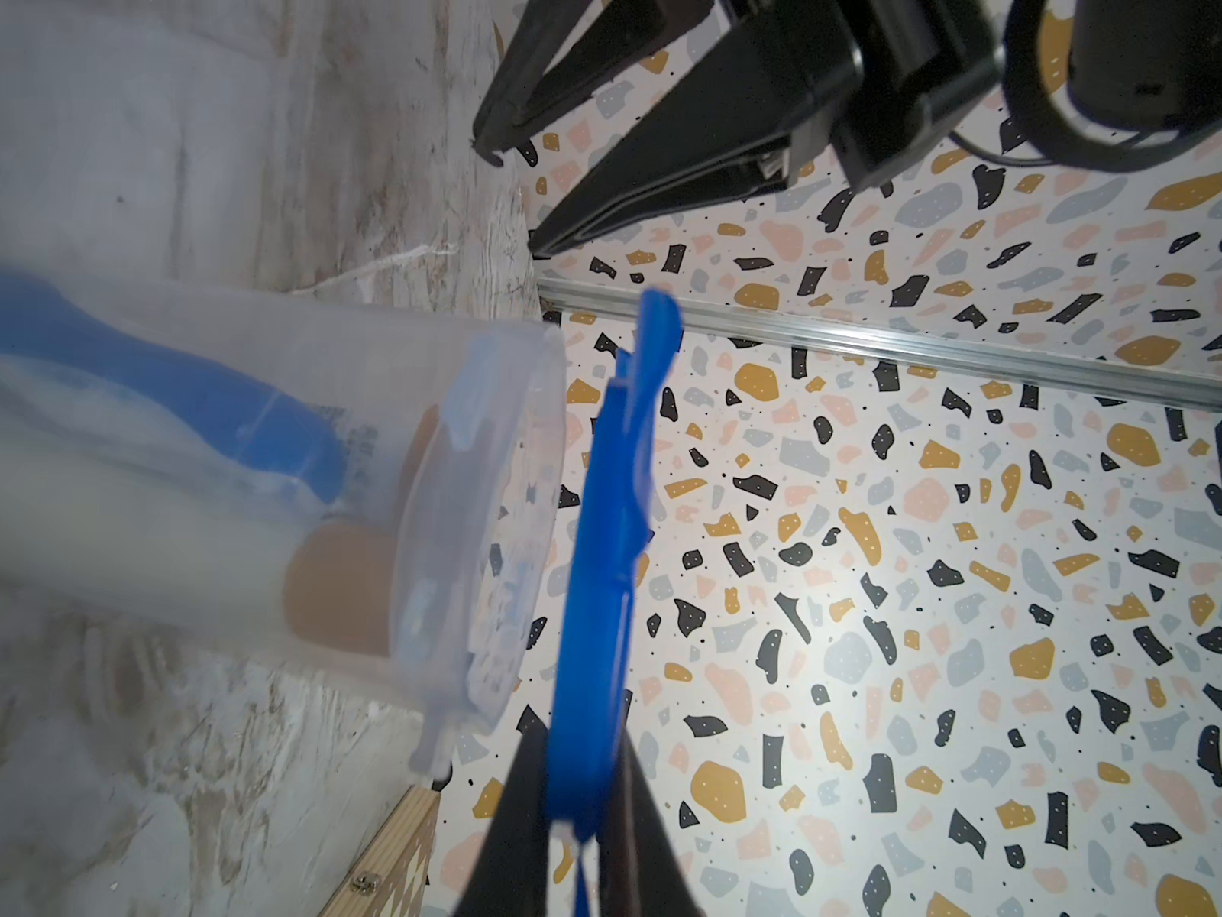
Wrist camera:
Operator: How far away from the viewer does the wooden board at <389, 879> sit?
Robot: 39.3 cm
